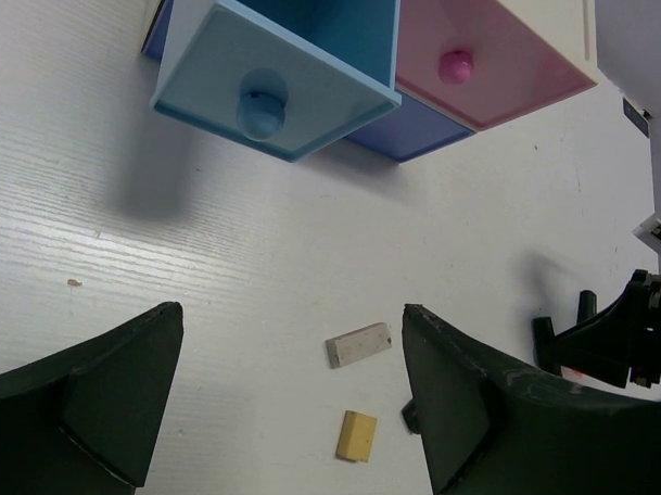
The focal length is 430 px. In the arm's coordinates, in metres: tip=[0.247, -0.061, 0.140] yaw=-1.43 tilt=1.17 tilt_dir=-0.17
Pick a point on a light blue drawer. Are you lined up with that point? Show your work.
Light blue drawer: pixel (281, 76)
Spot straight below the gripper: (170, 325)
Gap right in the image ~ -0.012 m (as if seen from straight overhead; perspective puts the point's pixel right of the landing spot)
Gap up in the image ~ 0.082 m
Image right, in the arm's axes = (cos(yaw), sin(yaw)) = (cos(-1.43), sin(-1.43)) = (0.140, -0.990)
Image up, in the arm's axes = (-sin(yaw), cos(yaw)) = (0.990, 0.140)
Move = gap right * image right + gap up * image up = -0.012 * (0.140, -0.990) + 0.082 * (0.990, 0.140) = (0.080, 0.023) m
Goal = tip + move = (0.247, -0.061) + (0.080, 0.023) = (0.327, -0.038) m
Length of the move = sqrt(0.080**2 + 0.023**2) = 0.083 m
Lined up (within 0.02 m)? 0.083 >= 0.02, so no
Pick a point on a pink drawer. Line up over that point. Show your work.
Pink drawer: pixel (471, 60)
Spot straight below the gripper: (170, 325)
Gap right in the image ~ 0.116 m
Gap up in the image ~ 0.146 m
Image right, in the arm's axes = (cos(yaw), sin(yaw)) = (cos(-1.43), sin(-1.43)) = (0.140, -0.990)
Image up, in the arm's axes = (-sin(yaw), cos(yaw)) = (0.990, 0.140)
Move = gap right * image right + gap up * image up = 0.116 * (0.140, -0.990) + 0.146 * (0.990, 0.140) = (0.161, -0.094) m
Goal = tip + move = (0.247, -0.061) + (0.161, -0.094) = (0.408, -0.155) m
Length of the move = sqrt(0.161**2 + (-0.094)**2) = 0.186 m
Lined up already (within 0.02 m)? 0.186 >= 0.02, so no
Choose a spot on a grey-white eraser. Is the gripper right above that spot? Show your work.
Grey-white eraser: pixel (348, 347)
Spot straight below the gripper: (170, 325)
Gap right in the image ~ 0.130 m
Gap up in the image ~ -0.012 m
Image right, in the arm's axes = (cos(yaw), sin(yaw)) = (cos(-1.43), sin(-1.43)) = (0.140, -0.990)
Image up, in the arm's axes = (-sin(yaw), cos(yaw)) = (0.990, 0.140)
Move = gap right * image right + gap up * image up = 0.130 * (0.140, -0.990) + (-0.012) * (0.990, 0.140) = (0.006, -0.130) m
Goal = tip + move = (0.247, -0.061) + (0.006, -0.130) = (0.253, -0.191) m
Length of the move = sqrt(0.006**2 + (-0.130)**2) = 0.130 m
Lined up (within 0.02 m)? 0.130 >= 0.02, so no
